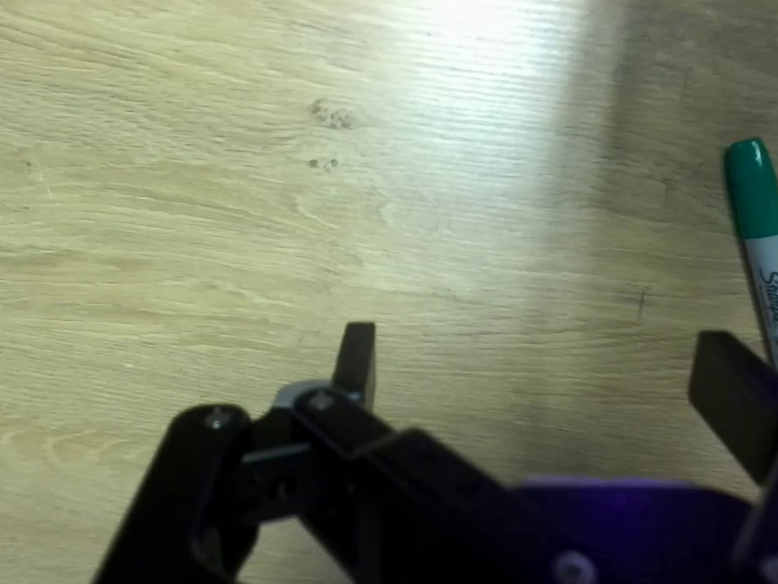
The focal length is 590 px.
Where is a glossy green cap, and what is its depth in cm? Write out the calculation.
Location: (757, 203)
Edges: (741, 141), (764, 236)
Apparent size = √((764 − 741)² + (236 − 141)²) = 98 px
Physical size ≈ 5.0 cm
Depth = focal length × physical size ÷ apparent size = 590 × 5.0 ÷ 98 = 30.1 cm
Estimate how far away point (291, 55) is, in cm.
32.5
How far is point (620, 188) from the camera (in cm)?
32.3
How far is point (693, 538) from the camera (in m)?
0.09
